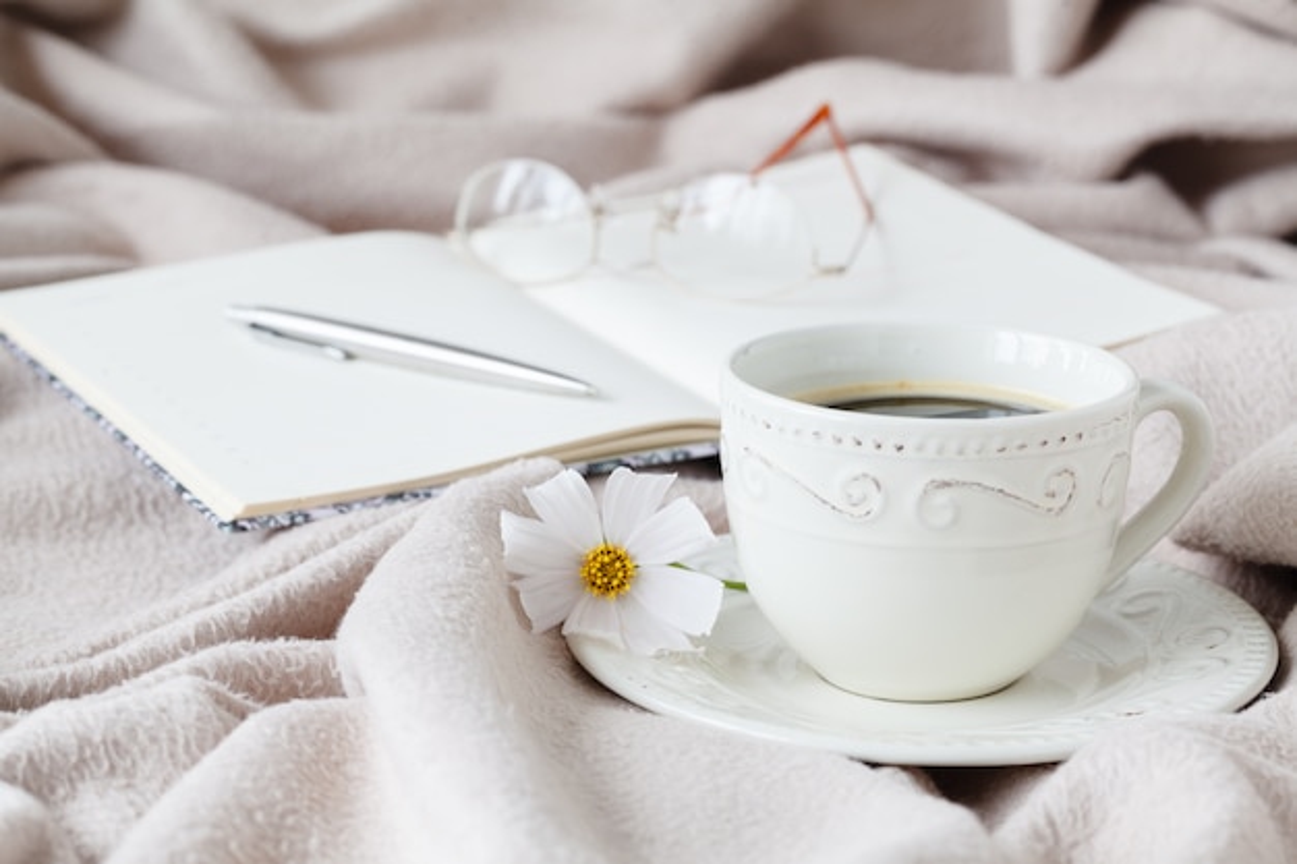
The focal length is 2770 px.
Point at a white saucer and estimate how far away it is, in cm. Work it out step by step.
Location: (1016, 724)
Edges: (599, 680), (1277, 661)
Apparent span = √((1277 - 599)² + (680 - 661)²) = 678 px
Physical span ≈ 14.7 cm
Distance = focal length × physical span / apparent span = 2770 × 14.7 / 678 = 60.1 cm
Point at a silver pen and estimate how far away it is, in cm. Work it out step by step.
Location: (400, 351)
Edges: (226, 313), (595, 392)
Apparent span = √((595 - 226)² + (392 - 313)²) = 377 px
Physical span ≈ 10.6 cm
Distance = focal length × physical span / apparent span = 2770 × 10.6 / 377 = 77.9 cm
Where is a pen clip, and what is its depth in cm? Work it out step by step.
Location: (299, 342)
Edges: (247, 326), (353, 359)
Apparent span = √((353 - 247)² + (359 - 326)²) = 111 px
Physical span ≈ 3.2 cm
Distance = focal length × physical span / apparent span = 2770 × 3.2 / 111 = 79.9 cm
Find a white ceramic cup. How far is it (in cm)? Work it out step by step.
Location: (937, 498)
Edges: (730, 514), (1202, 477)
Apparent span = √((1202 - 730)² + (514 - 477)²) = 473 px
Physical span ≈ 10.0 cm
Distance = focal length × physical span / apparent span = 2770 × 10.0 / 473 = 58.6 cm
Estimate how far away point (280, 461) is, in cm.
71.4
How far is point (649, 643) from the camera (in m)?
0.608
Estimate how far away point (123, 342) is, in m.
0.802
